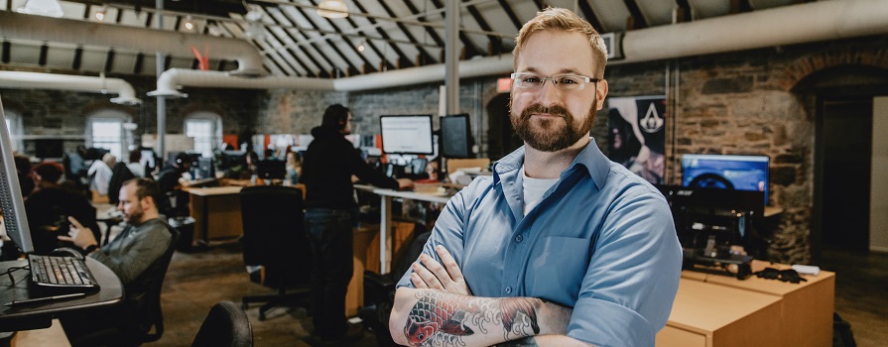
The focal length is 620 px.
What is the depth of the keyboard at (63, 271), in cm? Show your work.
Opposite edges: (29, 271), (91, 273)
Actual size: about 19.4 cm
Apparent size = sqrt((91 - 29)^2 + (273 - 271)^2) = 62 px
Depth = focal length * actual size / apparent size = 620 * 19.4 / 62 = 194.0 cm
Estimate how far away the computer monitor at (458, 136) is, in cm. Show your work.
Opposite edges: (458, 114), (458, 158)
Actual size: about 32.1 cm
Apparent size = 158 - 114 = 44 px
Depth = focal length * actual size / apparent size = 620 * 32.1 / 44 = 452.3 cm
